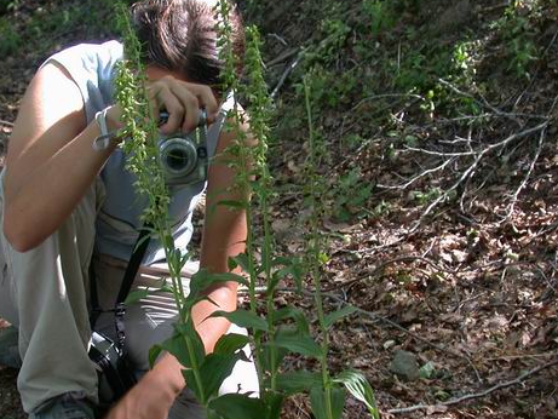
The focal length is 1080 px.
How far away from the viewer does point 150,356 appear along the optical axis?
8.22 feet

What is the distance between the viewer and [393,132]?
4.85 metres

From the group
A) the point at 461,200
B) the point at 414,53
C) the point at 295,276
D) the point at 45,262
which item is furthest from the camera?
the point at 414,53

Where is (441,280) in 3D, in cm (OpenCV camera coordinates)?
(60, 26, 404)

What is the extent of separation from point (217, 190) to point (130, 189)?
437 millimetres

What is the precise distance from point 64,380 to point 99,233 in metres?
0.52

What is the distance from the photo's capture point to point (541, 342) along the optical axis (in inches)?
144

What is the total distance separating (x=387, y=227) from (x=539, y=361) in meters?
1.05

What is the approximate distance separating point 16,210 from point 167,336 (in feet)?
2.32

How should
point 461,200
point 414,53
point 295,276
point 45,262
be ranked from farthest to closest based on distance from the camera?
point 414,53
point 461,200
point 45,262
point 295,276

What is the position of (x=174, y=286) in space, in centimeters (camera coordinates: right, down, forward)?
(-23, 17, 240)

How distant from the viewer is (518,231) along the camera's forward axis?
4.13m

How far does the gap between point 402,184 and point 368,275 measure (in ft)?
1.92

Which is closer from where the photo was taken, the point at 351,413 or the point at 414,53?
the point at 351,413

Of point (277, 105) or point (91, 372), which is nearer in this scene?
point (91, 372)

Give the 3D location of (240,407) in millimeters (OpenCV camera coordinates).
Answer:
(-86, 440, 2377)

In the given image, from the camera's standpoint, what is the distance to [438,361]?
145 inches

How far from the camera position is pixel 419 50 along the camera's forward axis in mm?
5232

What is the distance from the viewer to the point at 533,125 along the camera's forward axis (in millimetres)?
4535

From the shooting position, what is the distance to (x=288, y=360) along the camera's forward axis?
12.2 ft

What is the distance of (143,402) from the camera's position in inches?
110

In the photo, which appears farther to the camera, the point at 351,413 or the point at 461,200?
the point at 461,200

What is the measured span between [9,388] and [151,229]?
4.47 ft
